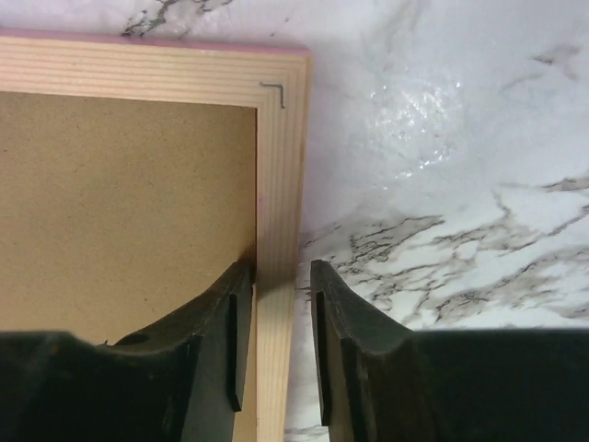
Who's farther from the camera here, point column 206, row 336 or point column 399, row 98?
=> Point column 399, row 98
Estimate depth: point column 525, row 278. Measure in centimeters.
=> Roughly 16.5 centimetres
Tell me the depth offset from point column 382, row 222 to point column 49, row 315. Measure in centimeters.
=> Roughly 2.6 centimetres
